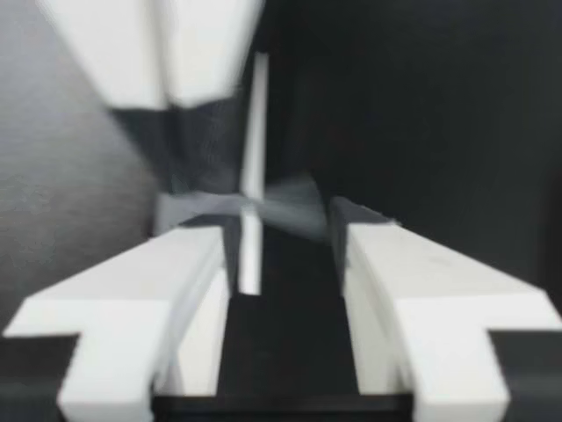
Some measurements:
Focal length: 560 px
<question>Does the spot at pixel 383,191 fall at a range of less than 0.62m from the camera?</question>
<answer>yep</answer>
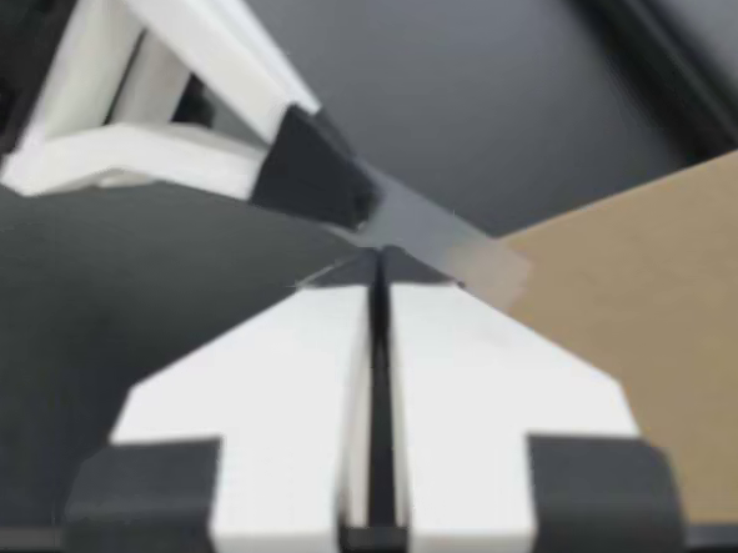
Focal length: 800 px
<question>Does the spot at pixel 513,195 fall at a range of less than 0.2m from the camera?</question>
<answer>nope</answer>
